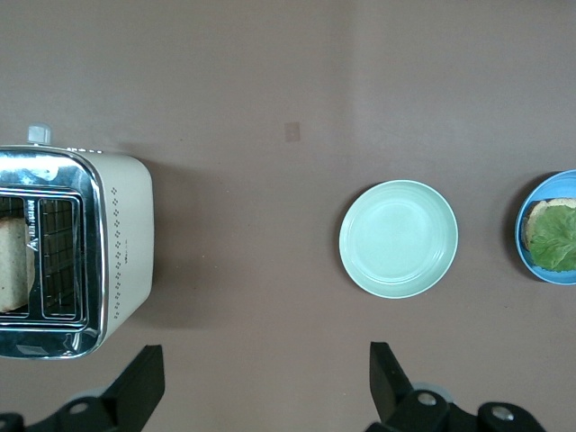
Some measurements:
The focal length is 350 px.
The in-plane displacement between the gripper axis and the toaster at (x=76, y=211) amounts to 22.6 cm to the left and 5.2 cm up.
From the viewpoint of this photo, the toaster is 38.2 cm away.
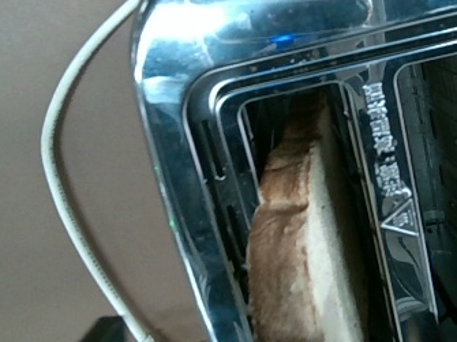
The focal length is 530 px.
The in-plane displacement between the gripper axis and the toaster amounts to 4.6 cm to the right and 10.2 cm up.
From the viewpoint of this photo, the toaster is 16.2 cm away.
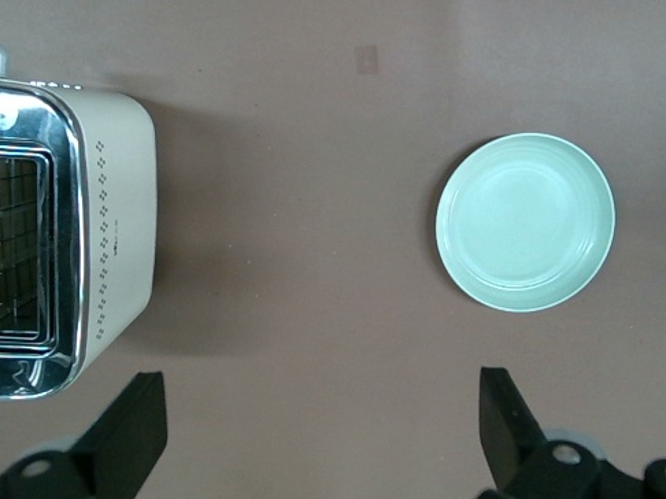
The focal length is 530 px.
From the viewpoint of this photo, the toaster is 39.8 cm away.
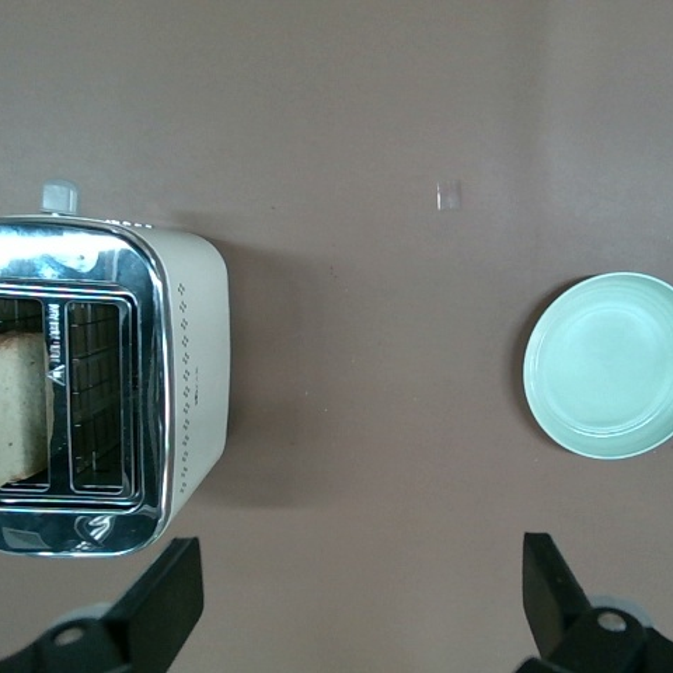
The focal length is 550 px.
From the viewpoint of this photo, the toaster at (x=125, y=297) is 36.8 cm away.
